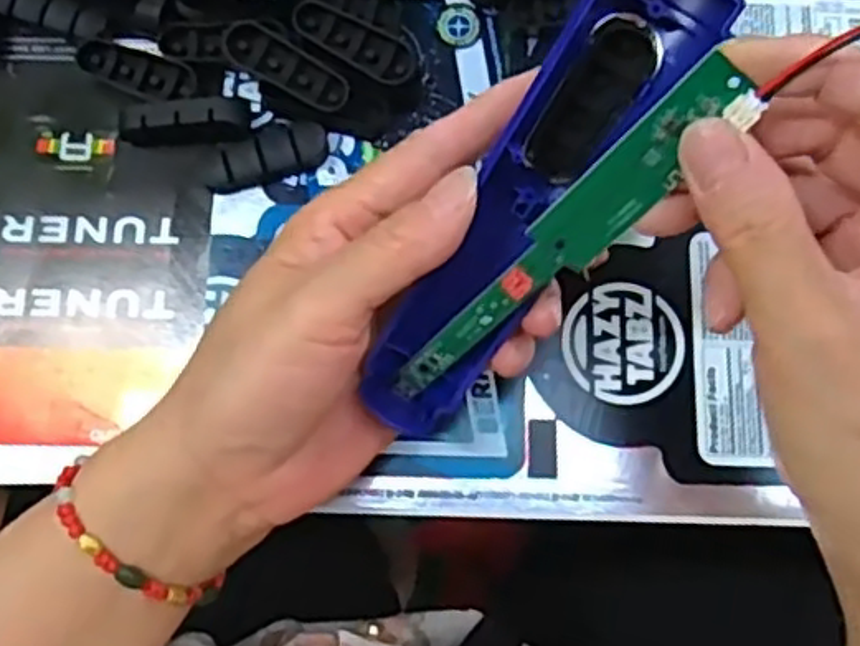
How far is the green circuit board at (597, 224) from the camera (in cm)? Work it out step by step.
Endpoints: (400, 395), (740, 72)
Actual span ≈ 12.9 cm
Apparent span = √((740 - 400)² + (395 - 72)²) = 469 px
Focal length ≈ 920 px
Depth = focal length · actual span / apparent span = 920 · 12.9 / 469 = 25.3 cm
